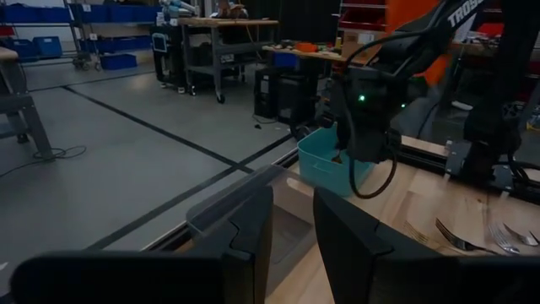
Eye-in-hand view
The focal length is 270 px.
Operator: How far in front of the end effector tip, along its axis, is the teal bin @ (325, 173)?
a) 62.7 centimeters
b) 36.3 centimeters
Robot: b
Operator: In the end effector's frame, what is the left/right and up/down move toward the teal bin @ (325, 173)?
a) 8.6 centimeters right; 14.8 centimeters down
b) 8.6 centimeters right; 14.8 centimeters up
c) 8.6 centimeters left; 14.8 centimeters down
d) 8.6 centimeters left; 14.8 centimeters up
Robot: a
